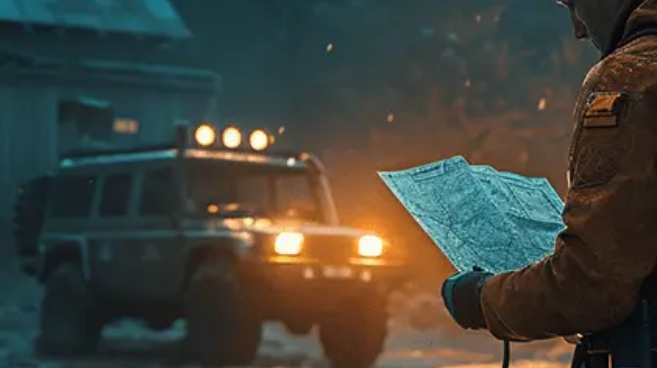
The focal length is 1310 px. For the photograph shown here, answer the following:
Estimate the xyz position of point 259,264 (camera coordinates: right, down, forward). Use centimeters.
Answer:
(-45, 52, 851)

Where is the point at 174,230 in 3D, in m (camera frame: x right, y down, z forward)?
(-1.03, 0.31, 8.73)

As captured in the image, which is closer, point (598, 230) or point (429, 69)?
point (598, 230)

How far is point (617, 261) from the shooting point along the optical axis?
1.74m

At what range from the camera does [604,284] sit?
5.75 feet

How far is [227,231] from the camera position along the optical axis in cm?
854

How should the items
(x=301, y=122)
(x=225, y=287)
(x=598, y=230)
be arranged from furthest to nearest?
(x=301, y=122) > (x=225, y=287) > (x=598, y=230)

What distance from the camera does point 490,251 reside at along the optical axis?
6.72 ft

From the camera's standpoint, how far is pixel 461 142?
41.6ft

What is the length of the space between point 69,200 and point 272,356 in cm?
201

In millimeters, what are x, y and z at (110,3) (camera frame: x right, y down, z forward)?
(-2073, -1710, 12382)

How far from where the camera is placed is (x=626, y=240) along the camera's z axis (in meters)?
1.74

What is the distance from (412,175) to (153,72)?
1033 cm

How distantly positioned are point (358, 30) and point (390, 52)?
386 millimetres

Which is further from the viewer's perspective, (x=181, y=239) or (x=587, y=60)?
(x=587, y=60)

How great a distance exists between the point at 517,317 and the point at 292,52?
10.6 meters

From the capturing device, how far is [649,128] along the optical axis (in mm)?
1746

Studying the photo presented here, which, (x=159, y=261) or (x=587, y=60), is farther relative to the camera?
(x=587, y=60)

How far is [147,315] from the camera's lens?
894 centimetres

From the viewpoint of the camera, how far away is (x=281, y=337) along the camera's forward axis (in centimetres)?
898

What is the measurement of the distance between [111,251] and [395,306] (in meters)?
2.34

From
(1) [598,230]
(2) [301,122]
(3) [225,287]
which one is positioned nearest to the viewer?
(1) [598,230]

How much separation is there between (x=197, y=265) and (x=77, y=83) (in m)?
4.20
